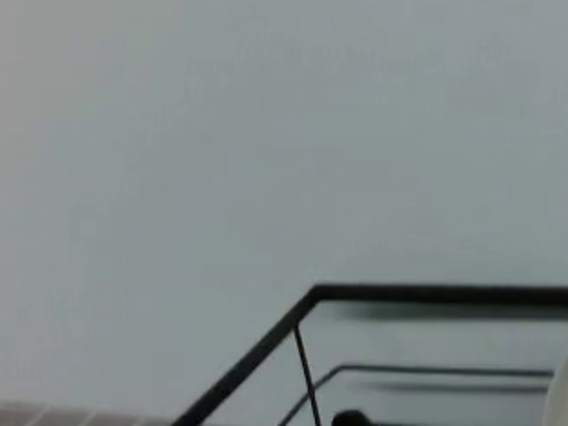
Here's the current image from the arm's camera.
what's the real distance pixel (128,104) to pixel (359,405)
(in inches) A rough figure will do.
Looks like 10 inches.
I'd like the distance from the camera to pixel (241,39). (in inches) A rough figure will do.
25 inches.
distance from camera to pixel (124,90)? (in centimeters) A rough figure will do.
Maybe 69 centimeters.
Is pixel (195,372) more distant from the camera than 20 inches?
yep
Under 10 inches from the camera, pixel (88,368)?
nope
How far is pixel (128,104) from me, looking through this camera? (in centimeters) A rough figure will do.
The camera is 70 centimeters from pixel (128,104).
